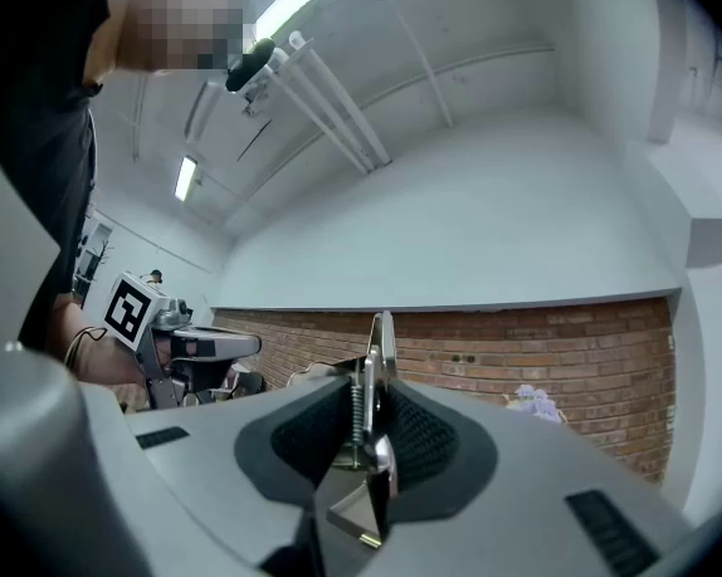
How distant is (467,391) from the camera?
728 millimetres

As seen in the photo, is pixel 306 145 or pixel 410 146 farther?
pixel 306 145

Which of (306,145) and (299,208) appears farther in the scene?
(299,208)

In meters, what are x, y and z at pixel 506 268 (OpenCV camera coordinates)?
(0.648, -0.089, 0.718)

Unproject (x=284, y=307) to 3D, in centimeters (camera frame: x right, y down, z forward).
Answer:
(-65.8, 16.4, 158.0)

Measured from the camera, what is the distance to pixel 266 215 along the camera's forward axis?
3.077 m

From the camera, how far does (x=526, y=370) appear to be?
0.616 meters

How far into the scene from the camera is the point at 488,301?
718 millimetres

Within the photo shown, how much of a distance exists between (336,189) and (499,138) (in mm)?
1581

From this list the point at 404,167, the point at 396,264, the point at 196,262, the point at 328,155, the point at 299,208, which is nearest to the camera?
the point at 396,264

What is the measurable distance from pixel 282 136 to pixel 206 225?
3.060 meters

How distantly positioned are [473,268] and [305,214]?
191.7 centimetres

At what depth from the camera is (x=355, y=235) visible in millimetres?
1402

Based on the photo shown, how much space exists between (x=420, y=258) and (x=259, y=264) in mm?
2157

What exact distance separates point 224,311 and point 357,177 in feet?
10.403

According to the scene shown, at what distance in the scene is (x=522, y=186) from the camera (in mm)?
775

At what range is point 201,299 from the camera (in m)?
3.363

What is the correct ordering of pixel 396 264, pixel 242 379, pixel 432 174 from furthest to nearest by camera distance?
pixel 242 379, pixel 432 174, pixel 396 264

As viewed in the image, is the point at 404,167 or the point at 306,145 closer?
the point at 404,167

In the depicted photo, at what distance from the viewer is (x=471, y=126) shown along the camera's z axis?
3.811 feet

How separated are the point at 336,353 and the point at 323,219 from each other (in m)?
1.256

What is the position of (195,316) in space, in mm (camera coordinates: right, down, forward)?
(-3430, 581, 3233)

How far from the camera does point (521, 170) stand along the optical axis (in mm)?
802
